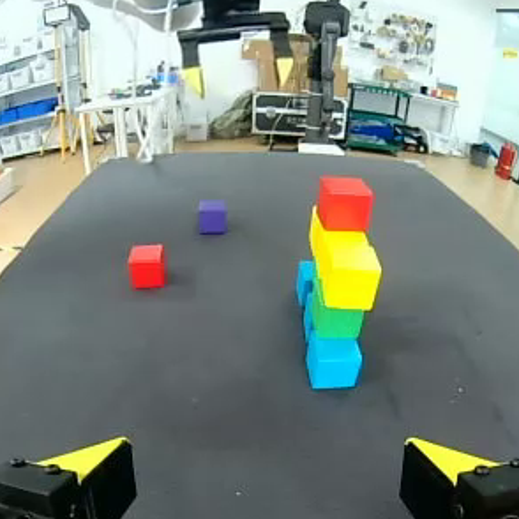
### If the photo were rotated 180 degrees, which side of the red cube located at (346, 198) would the purple cube located at (212, 210) be on, right or left?
right

### If the purple cube located at (212, 210) and the red cube located at (346, 198) were both pushed leftward across the camera's view, which of the red cube located at (346, 198) or the purple cube located at (212, 210) would be in the lead?
the purple cube

### With fake shallow focus locked on the nearest part of the scene, which of the blue cube located at (334, 361) or the purple cube located at (212, 210) would look crisper?
the blue cube

### If the arm drove the camera straight at either of the purple cube located at (212, 210) or the red cube located at (346, 198) at the same speed, which would leave more time to stop before impact?
the purple cube

